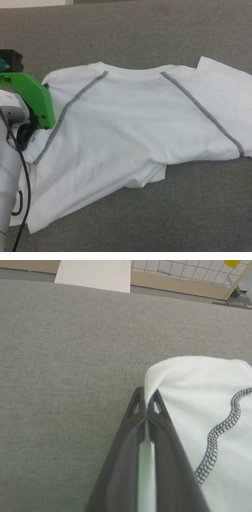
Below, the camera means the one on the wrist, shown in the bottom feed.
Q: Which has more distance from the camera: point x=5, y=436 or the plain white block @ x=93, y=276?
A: Probably the plain white block @ x=93, y=276.
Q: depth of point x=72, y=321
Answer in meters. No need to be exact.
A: Close to 0.20 meters.
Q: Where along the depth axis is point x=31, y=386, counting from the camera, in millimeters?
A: I'd say 167 millimeters.
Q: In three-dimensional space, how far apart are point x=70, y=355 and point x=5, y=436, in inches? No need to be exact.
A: Estimated: 4 inches.
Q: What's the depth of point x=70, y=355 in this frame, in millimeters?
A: Close to 182 millimeters.
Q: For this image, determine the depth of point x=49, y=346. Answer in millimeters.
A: It's roughly 185 millimeters from the lens.
